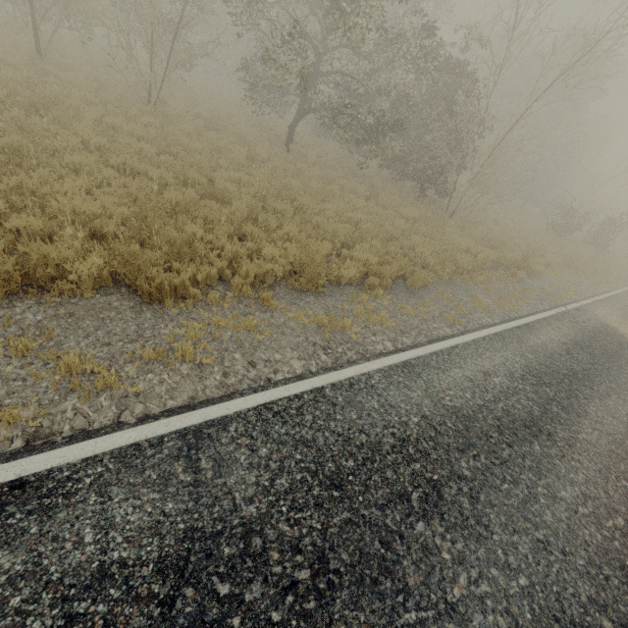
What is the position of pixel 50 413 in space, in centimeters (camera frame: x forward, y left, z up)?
(297, 249, -94)

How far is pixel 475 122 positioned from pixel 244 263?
15361mm

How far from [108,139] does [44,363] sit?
26.1ft

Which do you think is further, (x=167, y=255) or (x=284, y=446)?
(x=167, y=255)

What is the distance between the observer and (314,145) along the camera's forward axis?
728 inches

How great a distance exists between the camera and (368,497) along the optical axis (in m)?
3.13

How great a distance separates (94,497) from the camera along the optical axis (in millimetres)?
2445

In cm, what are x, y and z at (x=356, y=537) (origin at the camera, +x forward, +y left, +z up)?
(279, -38, -199)

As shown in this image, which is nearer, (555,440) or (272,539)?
(272,539)

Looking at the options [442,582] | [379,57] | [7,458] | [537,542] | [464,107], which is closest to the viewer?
[7,458]

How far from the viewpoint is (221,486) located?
9.15 ft

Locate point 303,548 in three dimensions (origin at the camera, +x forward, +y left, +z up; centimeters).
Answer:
(260, 9, -194)

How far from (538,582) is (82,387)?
4.86m

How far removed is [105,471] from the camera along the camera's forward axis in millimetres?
2615

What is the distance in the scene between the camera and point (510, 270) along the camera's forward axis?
12203 mm

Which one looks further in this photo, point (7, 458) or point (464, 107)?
point (464, 107)

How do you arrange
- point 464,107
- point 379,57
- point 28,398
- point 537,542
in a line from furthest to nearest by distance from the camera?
1. point 464,107
2. point 379,57
3. point 537,542
4. point 28,398

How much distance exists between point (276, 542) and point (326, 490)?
2.17ft

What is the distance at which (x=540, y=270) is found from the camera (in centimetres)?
1341

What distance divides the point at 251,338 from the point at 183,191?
4867mm

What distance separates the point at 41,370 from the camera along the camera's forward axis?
3281mm

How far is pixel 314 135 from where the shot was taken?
23.1 meters
